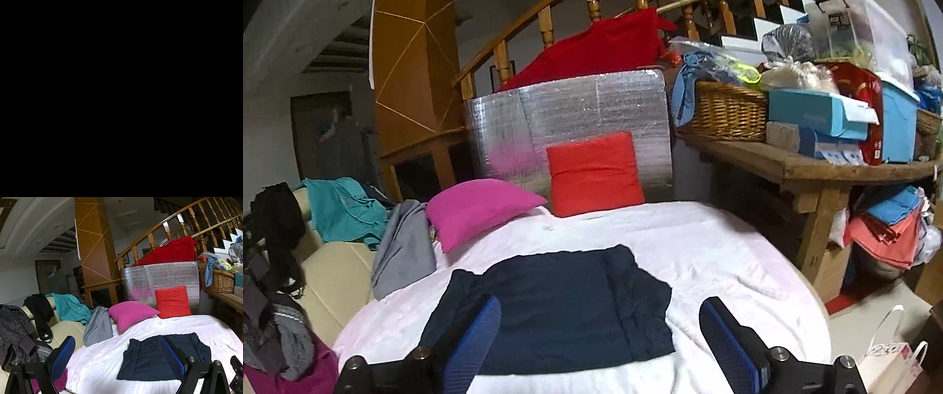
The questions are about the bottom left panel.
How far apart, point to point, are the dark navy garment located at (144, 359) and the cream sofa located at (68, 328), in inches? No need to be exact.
25
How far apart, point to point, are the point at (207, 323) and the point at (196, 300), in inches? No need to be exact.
20
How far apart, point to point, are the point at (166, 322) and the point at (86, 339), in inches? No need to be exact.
28
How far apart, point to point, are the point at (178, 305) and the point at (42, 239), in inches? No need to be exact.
145
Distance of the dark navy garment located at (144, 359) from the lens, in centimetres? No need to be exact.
44
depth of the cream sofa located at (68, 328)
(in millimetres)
750
